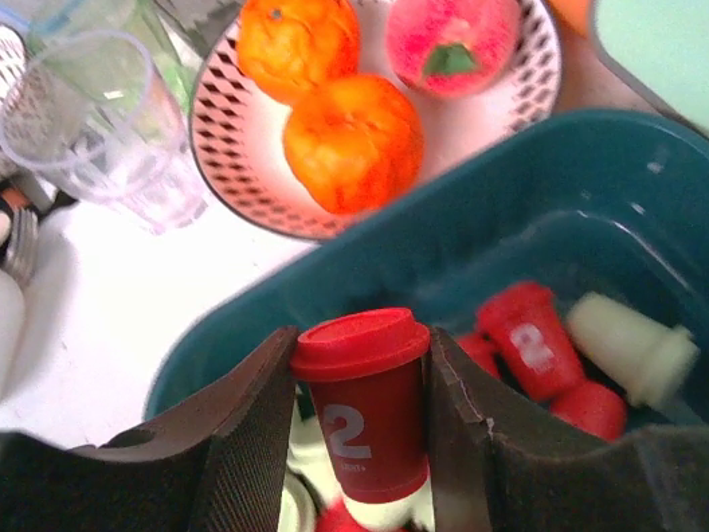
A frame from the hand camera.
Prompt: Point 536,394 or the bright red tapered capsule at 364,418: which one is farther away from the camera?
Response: point 536,394

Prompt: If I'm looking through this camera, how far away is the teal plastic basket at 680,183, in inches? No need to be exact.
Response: Approximately 8 in.

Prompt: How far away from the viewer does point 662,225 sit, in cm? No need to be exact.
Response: 23 cm.

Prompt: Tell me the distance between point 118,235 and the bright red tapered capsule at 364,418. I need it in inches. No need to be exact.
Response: About 10 in.

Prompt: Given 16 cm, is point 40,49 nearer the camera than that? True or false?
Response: false

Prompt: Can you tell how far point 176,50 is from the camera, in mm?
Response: Estimated at 355 mm.

